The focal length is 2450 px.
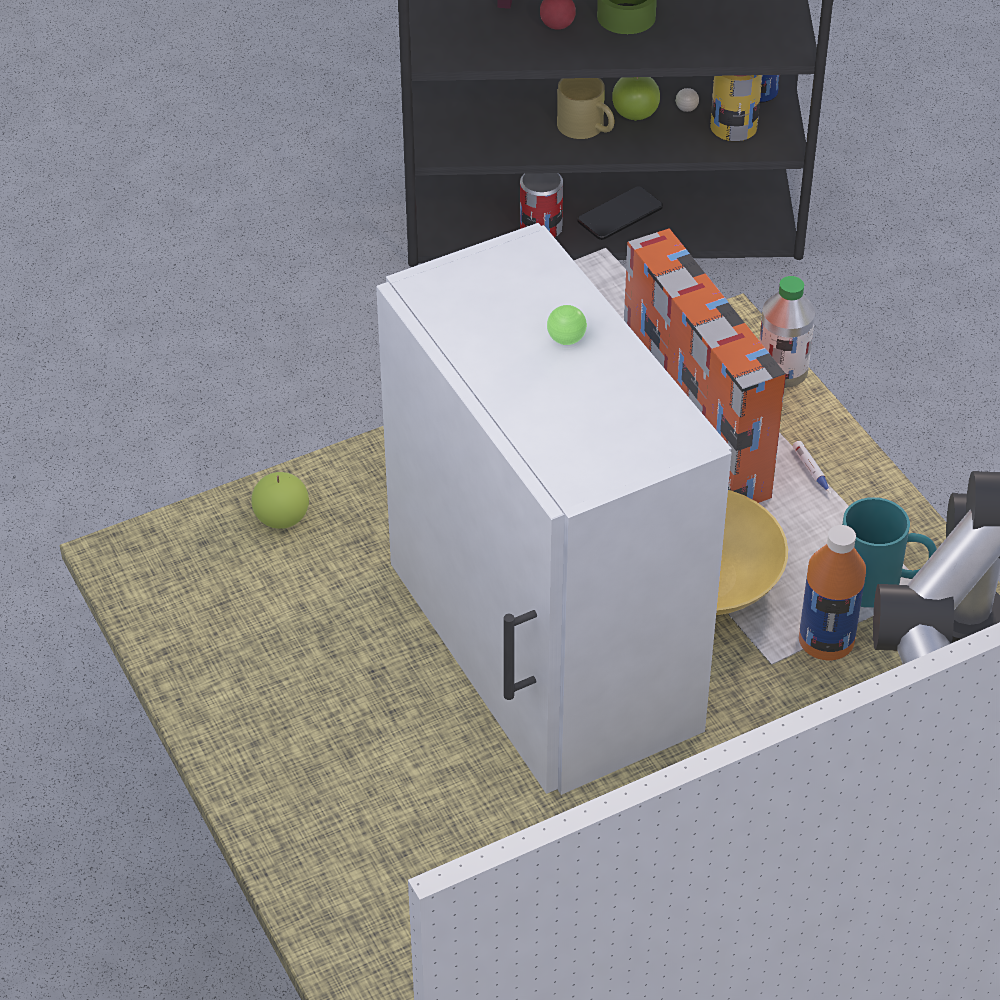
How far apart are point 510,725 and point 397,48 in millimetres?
2312

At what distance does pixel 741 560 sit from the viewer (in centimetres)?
285.6

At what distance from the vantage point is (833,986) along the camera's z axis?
2.290 meters

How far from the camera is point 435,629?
279.0 cm

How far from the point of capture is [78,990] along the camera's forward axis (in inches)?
128.34

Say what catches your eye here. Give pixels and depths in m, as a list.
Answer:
- marker (810, 464): 2.953 m
- mug (882, 542): 2.832 m

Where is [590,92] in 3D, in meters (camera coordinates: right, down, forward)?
(0.154, -0.694, 4.169)

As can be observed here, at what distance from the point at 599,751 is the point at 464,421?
1.354 ft

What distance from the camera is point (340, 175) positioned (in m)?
4.421

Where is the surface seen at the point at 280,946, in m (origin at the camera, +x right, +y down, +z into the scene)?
(-0.225, 0.457, 2.506)

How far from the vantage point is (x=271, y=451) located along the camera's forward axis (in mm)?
3945

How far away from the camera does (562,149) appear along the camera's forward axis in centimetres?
413.3

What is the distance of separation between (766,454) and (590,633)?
19.66 inches

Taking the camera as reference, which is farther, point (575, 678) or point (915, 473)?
point (915, 473)

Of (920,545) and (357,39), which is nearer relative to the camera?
(920,545)

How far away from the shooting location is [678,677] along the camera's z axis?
259.4cm

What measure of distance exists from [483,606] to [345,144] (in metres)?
2.048

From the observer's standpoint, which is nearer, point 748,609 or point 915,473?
point 748,609
